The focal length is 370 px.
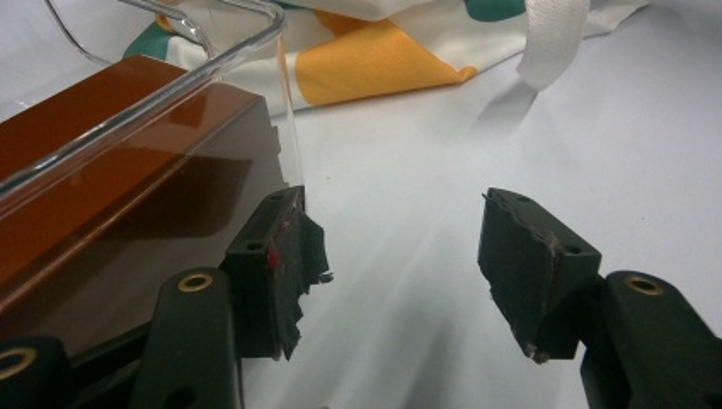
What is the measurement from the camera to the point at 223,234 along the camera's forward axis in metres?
0.09

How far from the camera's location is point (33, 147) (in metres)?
0.08

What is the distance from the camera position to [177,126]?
3.41 inches

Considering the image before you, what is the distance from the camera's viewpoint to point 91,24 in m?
0.25

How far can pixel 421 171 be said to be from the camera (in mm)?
164

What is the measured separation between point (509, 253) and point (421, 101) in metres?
0.13

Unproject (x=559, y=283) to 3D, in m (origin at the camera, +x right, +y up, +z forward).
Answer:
(0.036, -0.014, 0.067)

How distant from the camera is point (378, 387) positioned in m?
0.11

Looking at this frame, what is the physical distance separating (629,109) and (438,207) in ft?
0.43

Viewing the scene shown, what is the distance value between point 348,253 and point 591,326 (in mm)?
85

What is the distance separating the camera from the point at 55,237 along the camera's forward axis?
67 millimetres

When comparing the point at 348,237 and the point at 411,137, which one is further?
the point at 411,137

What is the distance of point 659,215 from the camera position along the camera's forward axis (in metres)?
0.15

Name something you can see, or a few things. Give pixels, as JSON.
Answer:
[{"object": "clear tray", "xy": [169, 86]}]

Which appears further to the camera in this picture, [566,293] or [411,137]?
[411,137]

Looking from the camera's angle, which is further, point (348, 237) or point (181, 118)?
point (348, 237)

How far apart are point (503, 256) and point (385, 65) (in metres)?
0.12

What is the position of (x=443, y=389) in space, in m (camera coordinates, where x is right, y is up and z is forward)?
(0.024, -0.054, 0.108)
